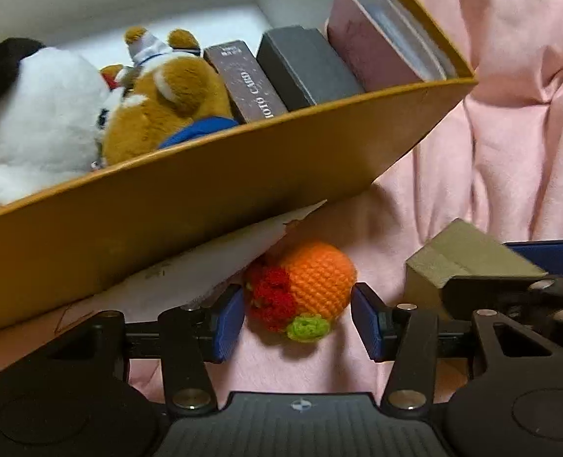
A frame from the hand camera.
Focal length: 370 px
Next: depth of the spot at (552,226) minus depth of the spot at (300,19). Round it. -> Approximately -0.06 metres
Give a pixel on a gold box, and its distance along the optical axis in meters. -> (451,260), 0.16 metres
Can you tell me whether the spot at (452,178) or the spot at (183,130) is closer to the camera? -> The spot at (183,130)
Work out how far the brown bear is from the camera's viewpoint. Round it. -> Approximately 0.13 metres
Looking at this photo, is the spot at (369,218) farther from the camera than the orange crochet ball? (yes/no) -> Yes
